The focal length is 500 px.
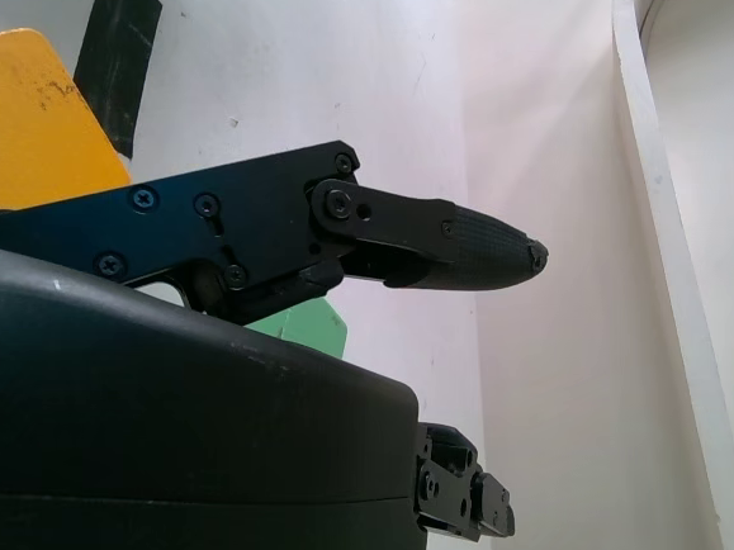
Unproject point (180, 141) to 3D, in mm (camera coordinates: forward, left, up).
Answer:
(238, 89, 64)

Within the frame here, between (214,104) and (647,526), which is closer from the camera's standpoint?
(214,104)

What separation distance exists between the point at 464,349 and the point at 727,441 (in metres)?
0.283

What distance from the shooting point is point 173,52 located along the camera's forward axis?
240mm

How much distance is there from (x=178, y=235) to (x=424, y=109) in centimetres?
57.0

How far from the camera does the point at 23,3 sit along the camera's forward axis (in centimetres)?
17.5

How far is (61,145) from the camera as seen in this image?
0.420 ft

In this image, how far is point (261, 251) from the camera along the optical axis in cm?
8.5

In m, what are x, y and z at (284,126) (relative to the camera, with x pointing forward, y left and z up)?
(0.324, 0.054, 0.097)

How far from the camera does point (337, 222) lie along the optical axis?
91mm

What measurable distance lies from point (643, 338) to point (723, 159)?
29.1 cm

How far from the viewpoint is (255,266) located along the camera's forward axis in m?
0.084

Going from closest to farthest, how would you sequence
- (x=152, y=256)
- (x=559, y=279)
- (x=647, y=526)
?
(x=152, y=256) → (x=647, y=526) → (x=559, y=279)

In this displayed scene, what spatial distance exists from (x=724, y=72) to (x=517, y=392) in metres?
0.563

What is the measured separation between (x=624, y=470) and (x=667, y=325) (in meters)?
0.180

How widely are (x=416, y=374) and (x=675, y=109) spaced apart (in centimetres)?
59.9

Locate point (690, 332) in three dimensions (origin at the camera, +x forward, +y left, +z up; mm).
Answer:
(544, -360, -64)

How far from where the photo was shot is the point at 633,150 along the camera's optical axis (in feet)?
2.145

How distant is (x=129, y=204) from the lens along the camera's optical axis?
2.99 inches

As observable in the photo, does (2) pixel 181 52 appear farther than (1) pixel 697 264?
No

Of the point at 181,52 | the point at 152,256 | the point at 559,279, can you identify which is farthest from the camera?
the point at 559,279

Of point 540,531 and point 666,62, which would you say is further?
point 666,62

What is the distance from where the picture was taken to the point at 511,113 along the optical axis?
2.536 feet
